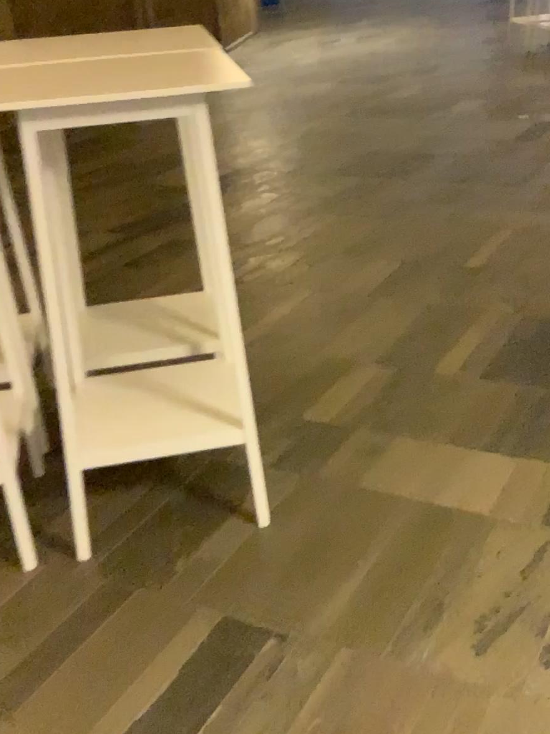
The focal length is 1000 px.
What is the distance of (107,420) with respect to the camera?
8.81 ft

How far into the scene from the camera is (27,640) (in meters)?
2.37

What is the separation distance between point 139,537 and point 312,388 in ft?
3.07

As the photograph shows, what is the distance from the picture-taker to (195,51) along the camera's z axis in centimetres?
244

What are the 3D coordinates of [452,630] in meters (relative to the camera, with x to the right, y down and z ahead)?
(0.40, 0.59, 2.24)

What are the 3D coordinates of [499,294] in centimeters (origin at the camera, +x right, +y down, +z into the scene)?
(91, -29, 400)

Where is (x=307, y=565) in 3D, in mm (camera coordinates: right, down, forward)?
(83, 490, 2511)

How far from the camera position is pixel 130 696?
2164mm

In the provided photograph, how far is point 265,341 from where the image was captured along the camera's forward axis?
3777mm

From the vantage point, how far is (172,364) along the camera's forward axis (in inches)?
117

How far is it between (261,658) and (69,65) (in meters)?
1.47

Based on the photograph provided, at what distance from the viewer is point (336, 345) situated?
3.69m

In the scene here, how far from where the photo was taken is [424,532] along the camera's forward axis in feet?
8.50

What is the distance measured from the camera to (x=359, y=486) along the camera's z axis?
2.82 m

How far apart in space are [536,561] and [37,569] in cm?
125
